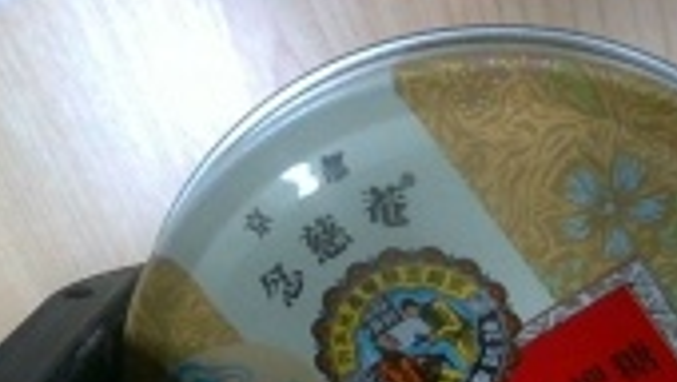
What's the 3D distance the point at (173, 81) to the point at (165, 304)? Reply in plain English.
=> I get 18 centimetres.
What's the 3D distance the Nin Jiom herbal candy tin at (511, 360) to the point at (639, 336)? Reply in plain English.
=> I get 1 centimetre.
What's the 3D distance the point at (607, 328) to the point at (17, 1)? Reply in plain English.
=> I get 22 centimetres.
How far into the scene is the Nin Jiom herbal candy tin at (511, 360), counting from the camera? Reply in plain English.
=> Depth: 8 centimetres.
